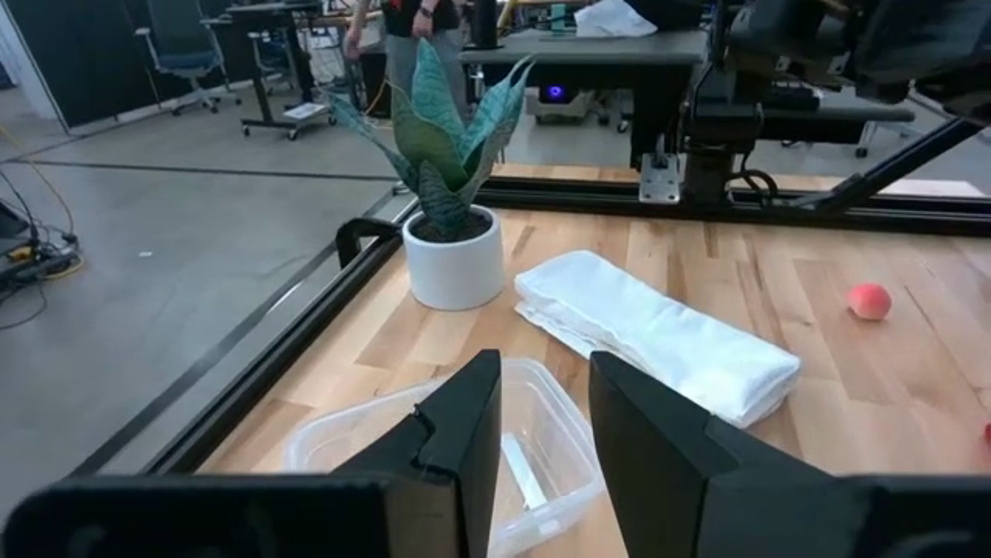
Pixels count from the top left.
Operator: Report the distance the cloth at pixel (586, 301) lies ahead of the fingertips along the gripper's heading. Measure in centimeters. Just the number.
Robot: 32.2
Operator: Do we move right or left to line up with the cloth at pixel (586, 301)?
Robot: right
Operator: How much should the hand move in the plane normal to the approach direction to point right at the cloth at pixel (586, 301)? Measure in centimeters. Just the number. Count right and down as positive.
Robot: (6.6, 11.4)
